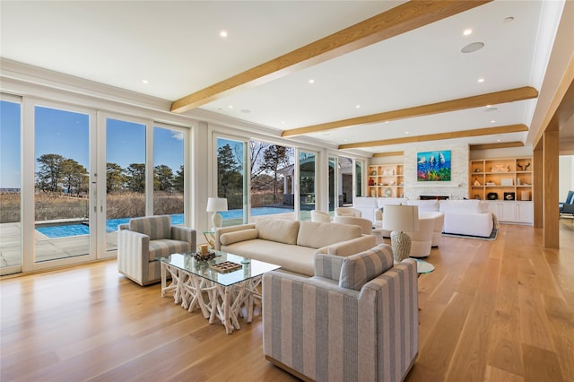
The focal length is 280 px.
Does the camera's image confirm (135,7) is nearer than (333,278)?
No

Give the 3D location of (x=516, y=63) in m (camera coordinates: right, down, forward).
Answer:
(2.85, -1.59, 3.46)

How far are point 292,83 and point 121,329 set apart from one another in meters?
3.69

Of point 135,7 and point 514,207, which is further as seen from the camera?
point 514,207

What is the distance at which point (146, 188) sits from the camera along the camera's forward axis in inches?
204

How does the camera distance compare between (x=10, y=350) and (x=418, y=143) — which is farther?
(x=418, y=143)

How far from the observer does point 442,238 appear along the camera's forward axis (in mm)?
6836

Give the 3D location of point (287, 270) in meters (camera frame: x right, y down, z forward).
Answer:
(0.01, 0.92, 3.22)

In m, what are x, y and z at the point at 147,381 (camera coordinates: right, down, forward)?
(-0.91, 1.24, 1.81)

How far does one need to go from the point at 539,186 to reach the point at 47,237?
1201 centimetres

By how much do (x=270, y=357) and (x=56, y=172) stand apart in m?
4.43

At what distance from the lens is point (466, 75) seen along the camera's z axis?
387 cm

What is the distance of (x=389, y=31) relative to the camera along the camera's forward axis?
2461 mm

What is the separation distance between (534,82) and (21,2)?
238 inches

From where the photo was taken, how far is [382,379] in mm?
1483

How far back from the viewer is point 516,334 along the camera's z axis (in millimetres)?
2363

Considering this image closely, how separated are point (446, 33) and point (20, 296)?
5407 millimetres

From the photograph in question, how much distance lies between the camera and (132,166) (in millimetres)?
5055

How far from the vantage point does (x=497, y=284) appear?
3.55 m

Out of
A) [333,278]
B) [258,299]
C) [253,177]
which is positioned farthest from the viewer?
[253,177]

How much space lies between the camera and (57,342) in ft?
7.41

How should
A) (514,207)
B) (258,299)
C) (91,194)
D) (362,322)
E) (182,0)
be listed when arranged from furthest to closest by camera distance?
(514,207), (91,194), (258,299), (182,0), (362,322)

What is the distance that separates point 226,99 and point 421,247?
4.40 m
